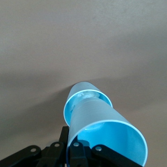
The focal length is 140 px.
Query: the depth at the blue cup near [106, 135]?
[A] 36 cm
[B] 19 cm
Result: B
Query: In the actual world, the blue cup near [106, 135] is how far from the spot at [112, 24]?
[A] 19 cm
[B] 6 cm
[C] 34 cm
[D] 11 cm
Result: A
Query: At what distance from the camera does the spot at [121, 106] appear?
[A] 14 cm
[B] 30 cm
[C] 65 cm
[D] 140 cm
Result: B
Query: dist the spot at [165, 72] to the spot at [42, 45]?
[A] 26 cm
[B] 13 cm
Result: A
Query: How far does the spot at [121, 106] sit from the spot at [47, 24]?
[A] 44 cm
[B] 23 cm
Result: B
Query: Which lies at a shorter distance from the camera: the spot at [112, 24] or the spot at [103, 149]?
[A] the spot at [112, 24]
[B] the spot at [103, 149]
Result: B
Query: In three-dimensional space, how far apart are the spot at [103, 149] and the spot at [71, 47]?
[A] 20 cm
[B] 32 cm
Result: A
